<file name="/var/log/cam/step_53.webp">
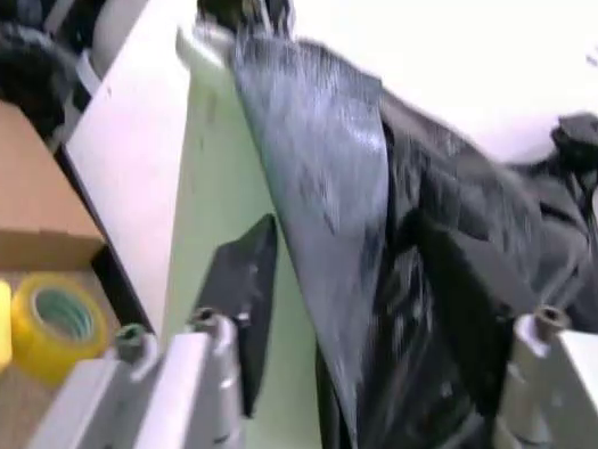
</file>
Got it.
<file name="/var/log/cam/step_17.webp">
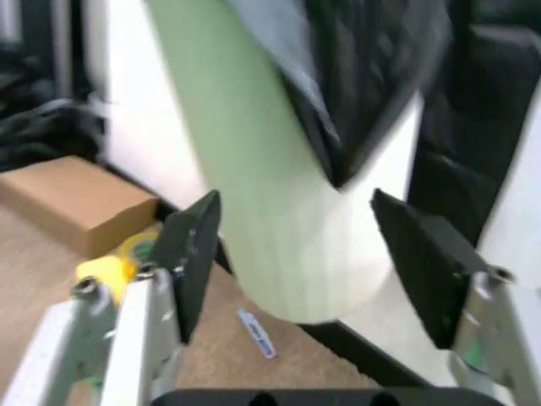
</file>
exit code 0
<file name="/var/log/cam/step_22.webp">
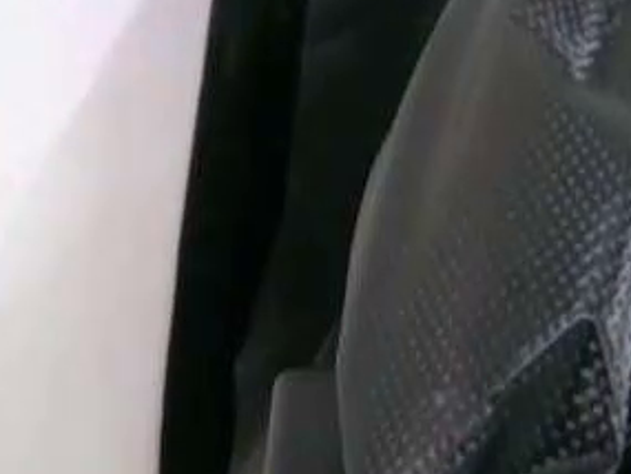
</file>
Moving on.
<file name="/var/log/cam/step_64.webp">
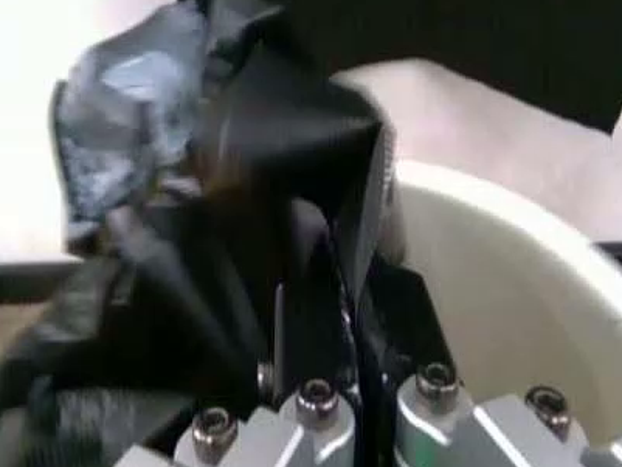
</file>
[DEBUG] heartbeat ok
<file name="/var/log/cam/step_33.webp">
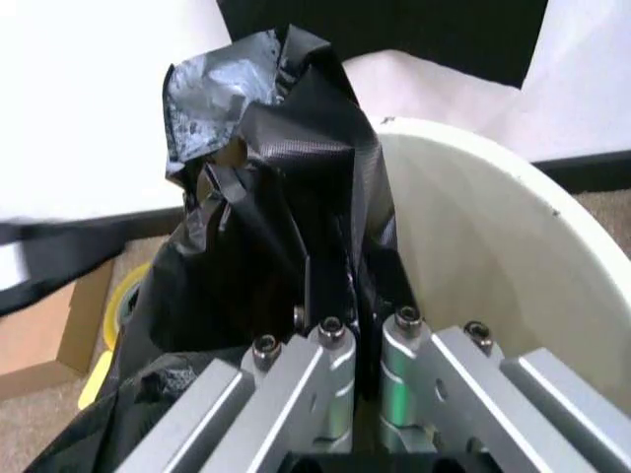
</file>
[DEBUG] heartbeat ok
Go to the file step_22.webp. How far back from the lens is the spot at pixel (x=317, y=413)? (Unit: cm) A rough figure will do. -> 12
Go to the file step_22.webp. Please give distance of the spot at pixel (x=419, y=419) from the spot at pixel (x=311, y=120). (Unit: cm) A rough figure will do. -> 17
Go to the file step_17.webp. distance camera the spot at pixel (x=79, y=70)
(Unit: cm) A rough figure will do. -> 83
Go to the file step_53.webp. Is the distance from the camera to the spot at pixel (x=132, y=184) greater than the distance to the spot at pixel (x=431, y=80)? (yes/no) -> yes
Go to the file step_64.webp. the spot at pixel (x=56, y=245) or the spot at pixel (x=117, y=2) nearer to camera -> spot at pixel (x=117, y=2)
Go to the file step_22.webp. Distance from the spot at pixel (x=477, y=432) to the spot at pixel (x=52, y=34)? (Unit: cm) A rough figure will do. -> 24
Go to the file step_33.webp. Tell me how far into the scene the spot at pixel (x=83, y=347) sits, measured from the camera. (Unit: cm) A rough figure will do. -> 51
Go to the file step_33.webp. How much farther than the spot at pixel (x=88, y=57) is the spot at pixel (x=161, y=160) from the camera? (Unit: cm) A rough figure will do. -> 10
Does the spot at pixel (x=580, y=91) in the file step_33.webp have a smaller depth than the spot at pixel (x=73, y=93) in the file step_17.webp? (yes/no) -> yes
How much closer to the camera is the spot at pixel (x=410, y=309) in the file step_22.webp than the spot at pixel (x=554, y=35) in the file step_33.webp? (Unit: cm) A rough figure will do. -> 23
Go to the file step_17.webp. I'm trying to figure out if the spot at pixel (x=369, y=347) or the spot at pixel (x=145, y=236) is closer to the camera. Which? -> spot at pixel (x=369, y=347)
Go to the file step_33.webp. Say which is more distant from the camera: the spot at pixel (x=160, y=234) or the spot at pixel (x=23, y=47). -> spot at pixel (x=160, y=234)
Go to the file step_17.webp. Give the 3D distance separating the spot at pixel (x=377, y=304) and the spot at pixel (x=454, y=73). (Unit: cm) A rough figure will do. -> 29
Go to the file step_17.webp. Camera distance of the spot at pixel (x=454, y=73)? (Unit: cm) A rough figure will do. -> 33
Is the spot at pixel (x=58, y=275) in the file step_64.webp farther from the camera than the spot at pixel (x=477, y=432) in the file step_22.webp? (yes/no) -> yes
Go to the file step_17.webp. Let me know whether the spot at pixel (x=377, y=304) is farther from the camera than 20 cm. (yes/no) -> yes
